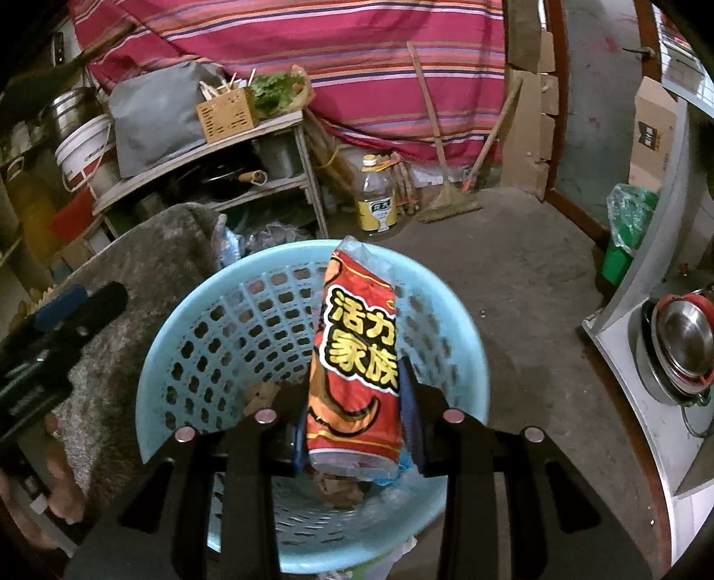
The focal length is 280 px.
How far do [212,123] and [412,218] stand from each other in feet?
2.868

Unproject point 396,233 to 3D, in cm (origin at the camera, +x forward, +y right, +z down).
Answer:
(109.2, 15.4, -24.2)

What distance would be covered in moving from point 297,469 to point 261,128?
2.472 ft

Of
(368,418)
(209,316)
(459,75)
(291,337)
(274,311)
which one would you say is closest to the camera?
(368,418)

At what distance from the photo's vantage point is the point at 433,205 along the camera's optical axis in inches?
44.74

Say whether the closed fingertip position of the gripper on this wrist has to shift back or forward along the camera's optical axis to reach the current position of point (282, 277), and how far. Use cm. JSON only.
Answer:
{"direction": "forward", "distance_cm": 12.8}

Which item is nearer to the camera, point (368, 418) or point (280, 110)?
point (368, 418)

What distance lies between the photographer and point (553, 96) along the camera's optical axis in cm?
78.3

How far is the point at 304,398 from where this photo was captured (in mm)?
88

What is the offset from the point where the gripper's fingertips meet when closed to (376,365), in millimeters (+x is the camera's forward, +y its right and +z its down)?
(-24, 6, -8)

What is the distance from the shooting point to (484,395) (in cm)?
13.1

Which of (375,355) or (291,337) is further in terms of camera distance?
(291,337)

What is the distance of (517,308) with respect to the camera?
772 mm

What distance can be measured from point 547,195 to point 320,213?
3.903 ft

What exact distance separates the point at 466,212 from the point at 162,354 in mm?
1242

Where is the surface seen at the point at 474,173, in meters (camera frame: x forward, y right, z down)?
(1.177, 0.571, -0.591)

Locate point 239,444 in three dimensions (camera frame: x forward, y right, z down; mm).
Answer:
(63, -33, 42)

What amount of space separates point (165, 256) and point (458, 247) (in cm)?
95.3

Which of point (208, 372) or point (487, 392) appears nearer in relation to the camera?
point (487, 392)

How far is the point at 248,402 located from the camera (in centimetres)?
27.3

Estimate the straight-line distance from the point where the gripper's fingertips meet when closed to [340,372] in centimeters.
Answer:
3.5

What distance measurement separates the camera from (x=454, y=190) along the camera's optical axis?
3.666 feet

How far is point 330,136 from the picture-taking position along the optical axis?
3.119 feet

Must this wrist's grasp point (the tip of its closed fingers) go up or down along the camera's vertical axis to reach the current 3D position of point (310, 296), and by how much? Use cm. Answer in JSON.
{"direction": "up", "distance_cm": 3.4}

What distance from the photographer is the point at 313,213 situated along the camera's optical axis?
1008 millimetres

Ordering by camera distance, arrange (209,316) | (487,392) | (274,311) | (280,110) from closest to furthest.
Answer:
(487,392) < (209,316) < (274,311) < (280,110)

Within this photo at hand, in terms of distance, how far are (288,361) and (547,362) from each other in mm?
702
